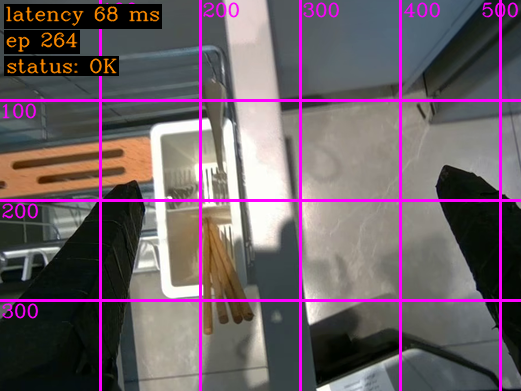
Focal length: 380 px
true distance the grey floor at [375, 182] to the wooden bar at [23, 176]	28.3 inches
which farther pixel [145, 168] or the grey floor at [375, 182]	the grey floor at [375, 182]
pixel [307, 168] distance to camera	35.1 inches
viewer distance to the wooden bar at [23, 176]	14.0 inches
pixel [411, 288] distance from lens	33.7 inches
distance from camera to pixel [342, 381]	24.4 inches
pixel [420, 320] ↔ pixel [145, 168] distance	29.7 inches
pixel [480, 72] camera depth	24.8 inches
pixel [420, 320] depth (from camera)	33.4 inches
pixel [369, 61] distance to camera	27.0 inches
